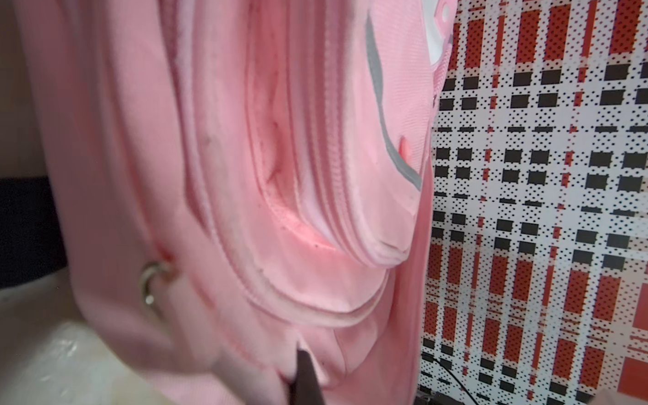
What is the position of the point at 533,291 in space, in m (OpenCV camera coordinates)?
(0.347, 0.139, 0.584)

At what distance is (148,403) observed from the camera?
114 millimetres

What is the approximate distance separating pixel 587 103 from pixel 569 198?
13.2 centimetres

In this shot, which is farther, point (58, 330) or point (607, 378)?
point (607, 378)

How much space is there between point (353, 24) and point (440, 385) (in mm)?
777

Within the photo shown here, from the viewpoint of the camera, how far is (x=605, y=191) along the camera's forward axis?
0.513m

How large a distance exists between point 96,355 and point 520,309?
0.663 metres

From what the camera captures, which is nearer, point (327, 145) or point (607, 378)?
point (327, 145)

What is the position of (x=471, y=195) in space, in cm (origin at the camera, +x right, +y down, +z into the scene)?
(25.4, -1.3, 58.9)

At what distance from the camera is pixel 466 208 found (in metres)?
0.597

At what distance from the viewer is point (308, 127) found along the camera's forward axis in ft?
0.256

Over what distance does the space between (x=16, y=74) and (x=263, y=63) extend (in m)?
0.060

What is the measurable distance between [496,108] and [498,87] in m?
0.031

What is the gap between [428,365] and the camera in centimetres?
70.3

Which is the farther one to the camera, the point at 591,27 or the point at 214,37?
the point at 591,27

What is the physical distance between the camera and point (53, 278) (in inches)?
3.11

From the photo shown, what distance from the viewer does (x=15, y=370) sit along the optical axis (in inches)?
2.89

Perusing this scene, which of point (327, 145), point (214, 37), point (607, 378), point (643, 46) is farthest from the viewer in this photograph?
point (607, 378)

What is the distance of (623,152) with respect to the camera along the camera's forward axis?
0.494 meters

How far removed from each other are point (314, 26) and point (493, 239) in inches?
23.80

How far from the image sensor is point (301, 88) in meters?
0.074

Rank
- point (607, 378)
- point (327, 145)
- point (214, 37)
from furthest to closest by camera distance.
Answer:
1. point (607, 378)
2. point (327, 145)
3. point (214, 37)

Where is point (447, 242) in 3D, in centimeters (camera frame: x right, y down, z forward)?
(22.6, 6.9, 62.4)
